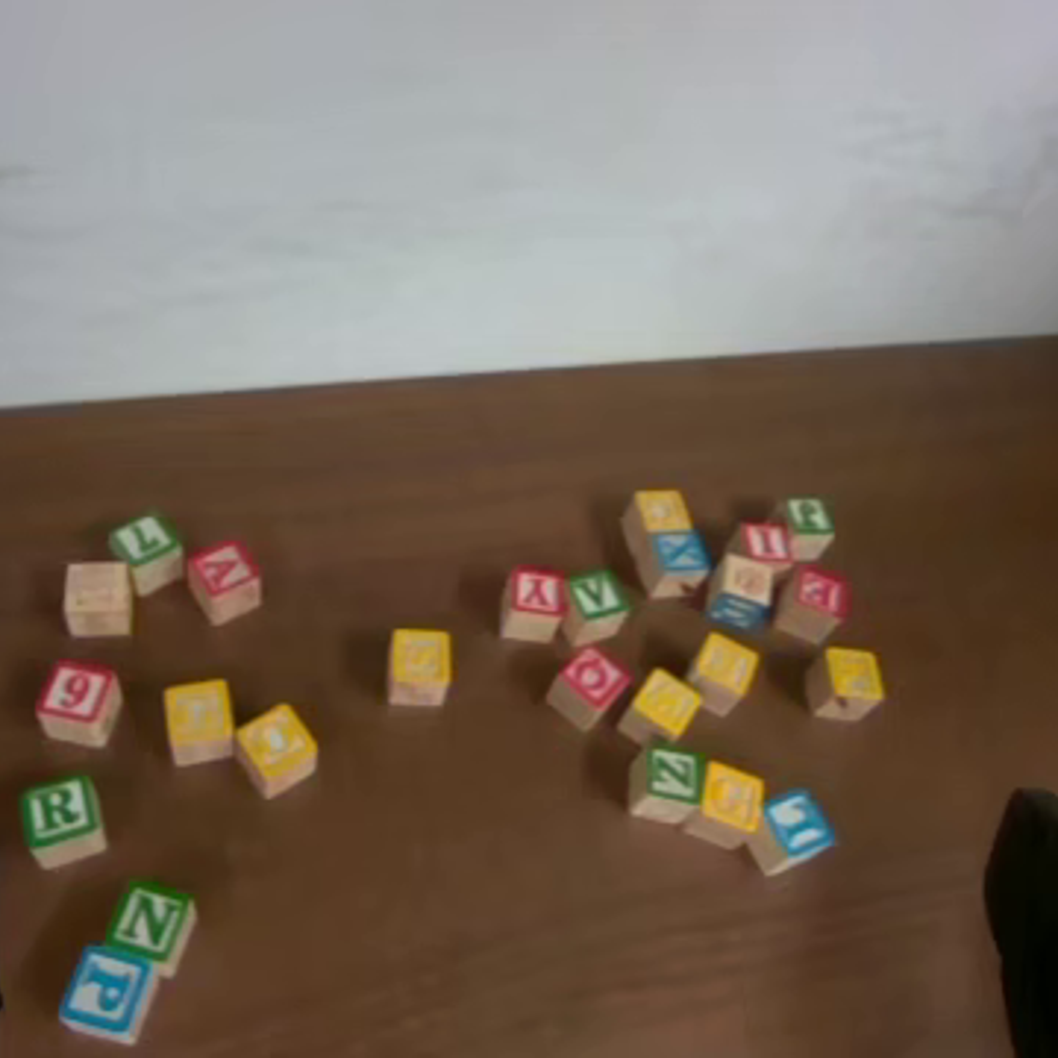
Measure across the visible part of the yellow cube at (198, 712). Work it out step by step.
Actual span ≈ 4.1 cm
Edge pixels: (194, 682), (205, 763)
Span in pixels = √((205 − 194)² + (763 − 682)²) = 82 px
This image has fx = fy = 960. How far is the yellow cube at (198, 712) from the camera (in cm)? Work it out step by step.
Depth = focal length × actual span ÷ span in pixels = 960 × 4.1 ÷ 82 = 48.0 cm
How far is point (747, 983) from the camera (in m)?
0.472
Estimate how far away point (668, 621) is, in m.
0.593
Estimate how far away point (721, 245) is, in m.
0.655
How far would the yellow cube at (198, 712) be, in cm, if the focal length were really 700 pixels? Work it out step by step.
Depth = focal length × actual span ÷ span in pixels = 700 × 4.1 ÷ 82 = 35.0 cm
